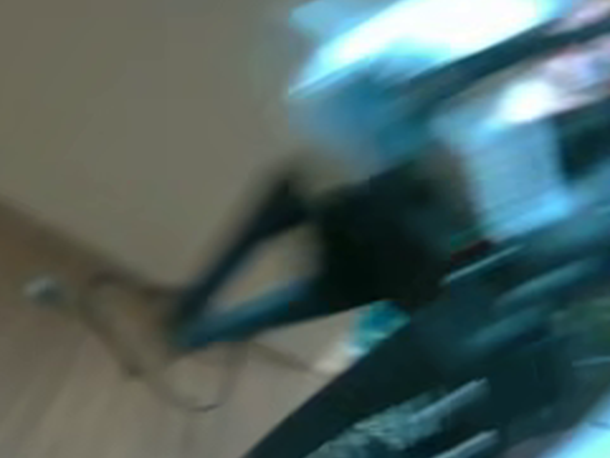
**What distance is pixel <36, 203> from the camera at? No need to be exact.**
Approximately 39 inches.

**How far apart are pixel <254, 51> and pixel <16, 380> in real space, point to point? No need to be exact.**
Approximately 18 inches.

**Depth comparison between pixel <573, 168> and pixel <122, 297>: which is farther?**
Pixel <122, 297>.

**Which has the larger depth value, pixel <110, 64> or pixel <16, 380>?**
Pixel <110, 64>.

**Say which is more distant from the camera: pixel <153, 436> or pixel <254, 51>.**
Pixel <254, 51>.

